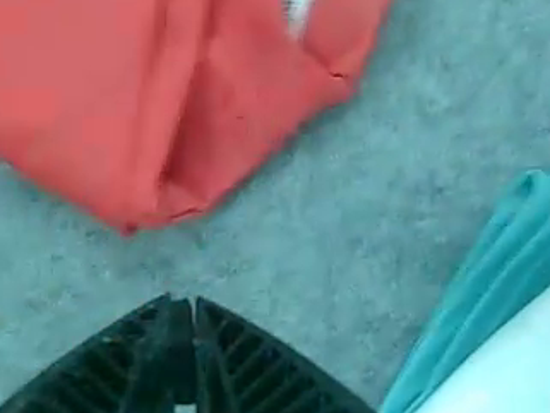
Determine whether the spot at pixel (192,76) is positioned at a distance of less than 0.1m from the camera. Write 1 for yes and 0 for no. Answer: 0
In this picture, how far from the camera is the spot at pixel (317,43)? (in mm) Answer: Maybe 226mm.
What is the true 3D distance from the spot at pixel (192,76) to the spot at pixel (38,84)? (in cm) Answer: The distance is about 4.3cm.
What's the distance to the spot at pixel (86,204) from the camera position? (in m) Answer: It's 0.217m away.
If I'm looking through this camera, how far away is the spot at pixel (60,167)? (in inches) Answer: Depth: 8.4in.
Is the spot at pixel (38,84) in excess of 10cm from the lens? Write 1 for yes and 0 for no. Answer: 1
